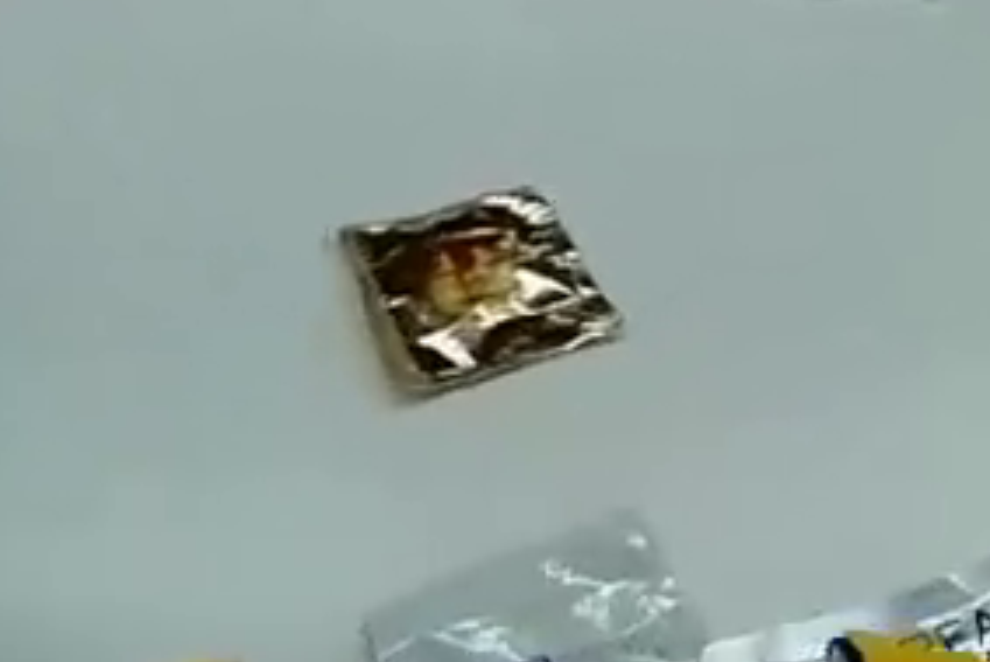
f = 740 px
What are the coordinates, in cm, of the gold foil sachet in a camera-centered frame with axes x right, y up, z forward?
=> [-0.8, 0.7, 20.1]
